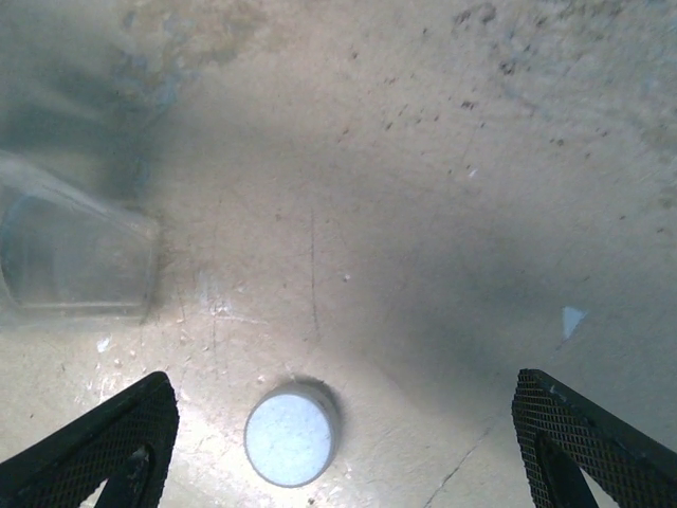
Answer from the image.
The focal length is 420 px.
What's the depth of the cap at pixel (291, 434) in this frame, in centimetres? Roughly is fine. Leave out the unit. 17
Along the camera's depth axis, how much farther is the surface at (40, 110) than the surface at (399, 434), in centimetres? Roughly is fine. Leave out the unit. 5
What's the camera's distance to the surface at (83, 50), in centimetres? Roughly is fine. Leave out the unit. 23
So how far away from us is the surface at (616, 52) in this picture, in centimetres? Roughly is fine. Leave out the unit. 19
